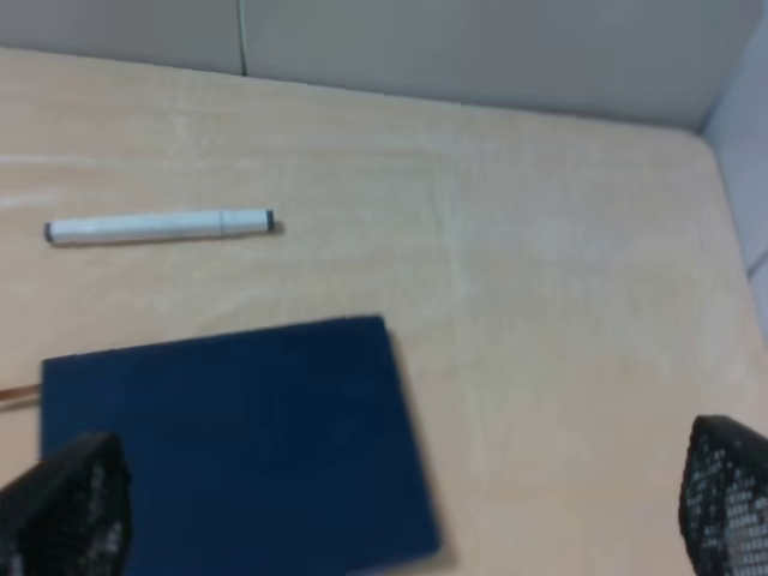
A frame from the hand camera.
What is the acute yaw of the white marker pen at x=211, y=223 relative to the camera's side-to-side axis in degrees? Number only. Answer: 11
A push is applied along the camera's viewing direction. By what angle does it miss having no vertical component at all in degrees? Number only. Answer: 57
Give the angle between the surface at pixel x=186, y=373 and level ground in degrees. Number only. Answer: 2
